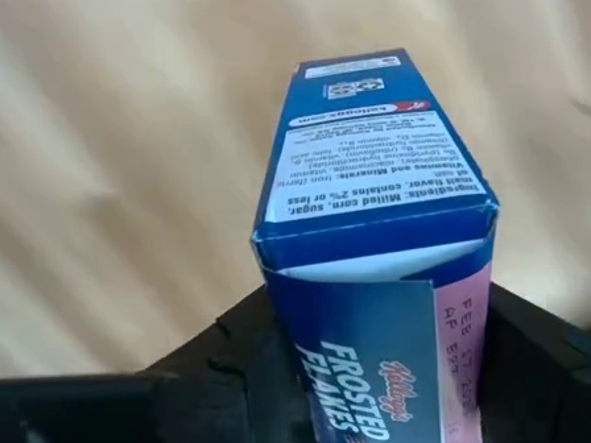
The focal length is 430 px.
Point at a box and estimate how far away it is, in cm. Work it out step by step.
Position in the image: (373, 241)
Opposite edges: (255, 251), (492, 251)
Apparent size = 492 - 255 = 237 px
Real size: about 3.5 cm
Distance = focal length * real size / apparent size = 430 * 3.5 / 237 = 6.4 cm
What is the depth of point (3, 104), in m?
0.253
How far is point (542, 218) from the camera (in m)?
0.220
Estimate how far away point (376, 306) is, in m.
0.064
